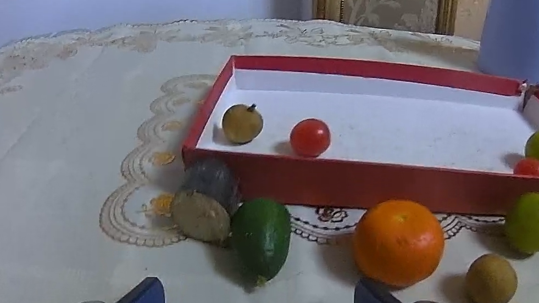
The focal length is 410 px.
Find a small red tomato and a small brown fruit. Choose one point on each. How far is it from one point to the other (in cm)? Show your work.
Small red tomato: pixel (310, 136), depth ≈ 26.4 cm
Small brown fruit: pixel (243, 121), depth ≈ 28.0 cm
Difference in the image plane ≈ 4.6 cm
Depth difference = 28.0 − 26.4 = 1.6 cm
Total distance = √(difference in the image plane² + depth difference²) = √(4.6² + 1.6²) = 4.9 cm
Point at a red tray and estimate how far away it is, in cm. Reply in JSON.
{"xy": [438, 139], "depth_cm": 30.6}
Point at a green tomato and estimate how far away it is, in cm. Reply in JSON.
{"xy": [533, 220], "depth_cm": 18.5}
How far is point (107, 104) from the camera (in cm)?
36.1
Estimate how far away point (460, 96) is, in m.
0.363
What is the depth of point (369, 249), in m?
0.175
